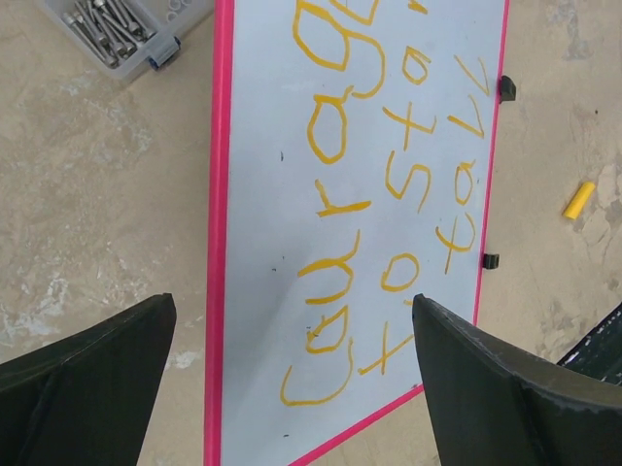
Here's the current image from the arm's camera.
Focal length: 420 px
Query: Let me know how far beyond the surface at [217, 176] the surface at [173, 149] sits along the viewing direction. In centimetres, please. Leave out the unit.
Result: 16.6
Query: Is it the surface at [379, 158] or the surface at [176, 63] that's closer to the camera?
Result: surface at [379, 158]
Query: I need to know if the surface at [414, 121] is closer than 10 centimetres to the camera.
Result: No.
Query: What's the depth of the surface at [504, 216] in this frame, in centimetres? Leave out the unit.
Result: 39.8
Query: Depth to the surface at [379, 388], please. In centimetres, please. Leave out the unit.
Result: 27.0
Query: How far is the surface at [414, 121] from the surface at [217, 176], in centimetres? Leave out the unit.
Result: 15.0
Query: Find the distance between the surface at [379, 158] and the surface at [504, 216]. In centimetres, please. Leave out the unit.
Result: 21.7
